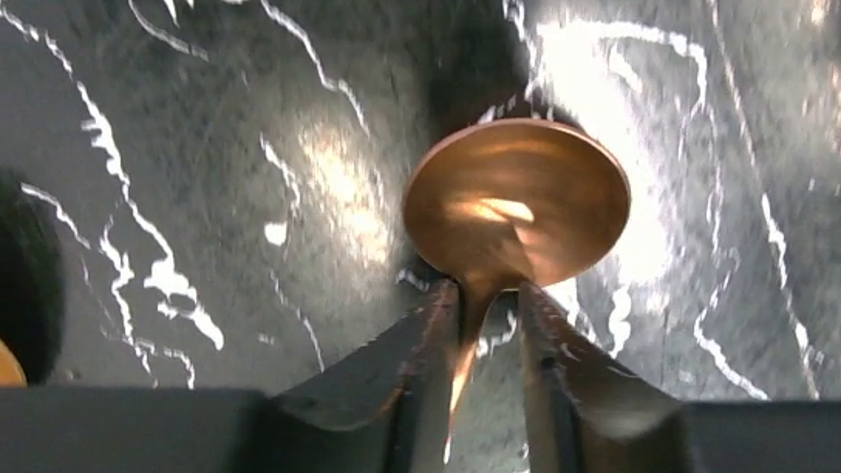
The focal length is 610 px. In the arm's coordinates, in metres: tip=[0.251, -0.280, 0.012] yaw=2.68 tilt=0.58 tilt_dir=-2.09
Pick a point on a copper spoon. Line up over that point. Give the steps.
Copper spoon: pixel (514, 203)
Spot straight below the gripper: (486, 298)
Gap right in the picture ≈ 0.006 m
Gap up in the picture ≈ 0.024 m
Picture right, in the arm's axes = (cos(yaw), sin(yaw)) = (cos(2.68), sin(2.68)) = (-0.895, 0.445)
Picture up, in the arm's axes = (-sin(yaw), cos(yaw)) = (-0.445, -0.895)
Move = gap right × picture right + gap up × picture up = 0.006 × (-0.895, 0.445) + 0.024 × (-0.445, -0.895) = (-0.016, -0.019) m
Target = tip + move = (0.251, -0.280) + (-0.016, -0.019) = (0.235, -0.299) m
Distance to move = √((-0.016)² + (-0.019)²) = 0.025 m
Lined up to begin with (within 0.02 m)? 0.025 ≥ 0.02, so no
